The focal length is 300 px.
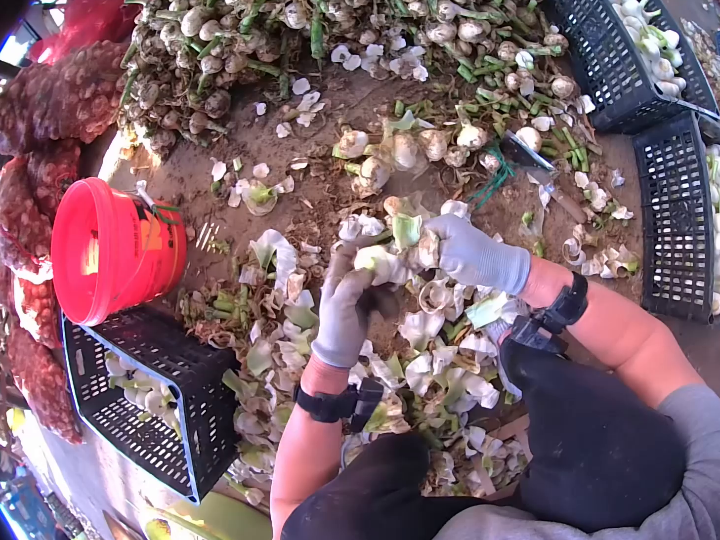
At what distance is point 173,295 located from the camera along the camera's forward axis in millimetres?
582

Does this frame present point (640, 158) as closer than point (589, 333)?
No

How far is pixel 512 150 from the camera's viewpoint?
47.4cm

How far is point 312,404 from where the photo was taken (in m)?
0.310

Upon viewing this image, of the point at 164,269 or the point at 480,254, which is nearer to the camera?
the point at 480,254

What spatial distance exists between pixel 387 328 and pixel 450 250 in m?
0.294

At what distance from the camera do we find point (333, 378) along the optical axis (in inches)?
12.40

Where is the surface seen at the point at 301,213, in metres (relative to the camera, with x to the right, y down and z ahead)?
(-0.109, -0.105, 0.549)

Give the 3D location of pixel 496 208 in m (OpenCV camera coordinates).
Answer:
(0.247, -0.116, 0.509)

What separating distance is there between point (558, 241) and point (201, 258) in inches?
28.47

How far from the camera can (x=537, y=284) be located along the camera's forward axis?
26.8cm

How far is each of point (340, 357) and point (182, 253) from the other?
45.9 cm

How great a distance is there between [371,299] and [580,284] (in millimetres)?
241

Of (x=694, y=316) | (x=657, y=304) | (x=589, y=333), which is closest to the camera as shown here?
(x=589, y=333)

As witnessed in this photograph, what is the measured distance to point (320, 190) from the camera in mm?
544

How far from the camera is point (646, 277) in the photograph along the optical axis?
438 millimetres

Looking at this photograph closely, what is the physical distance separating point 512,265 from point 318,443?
282 mm

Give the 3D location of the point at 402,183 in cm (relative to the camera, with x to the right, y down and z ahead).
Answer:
(7.1, -15.3, 51.8)

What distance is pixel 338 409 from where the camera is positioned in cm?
32.1

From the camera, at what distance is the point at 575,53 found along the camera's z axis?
1.325 feet

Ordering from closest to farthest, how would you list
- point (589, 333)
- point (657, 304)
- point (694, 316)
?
point (589, 333) → point (694, 316) → point (657, 304)

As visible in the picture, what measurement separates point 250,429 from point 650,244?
3.079 ft

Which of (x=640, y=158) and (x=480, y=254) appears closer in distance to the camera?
(x=480, y=254)
